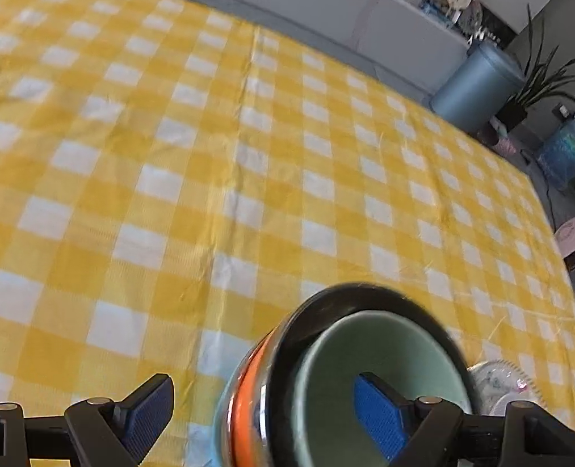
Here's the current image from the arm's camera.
more distant: the point at 425,289 or the yellow-and-white checked tablecloth at 92,175:
The point at 425,289.
the point at 323,278 depth from viewpoint:
11.9 inches.
the point at 72,436 distance from viewpoint:
2.9 inches.
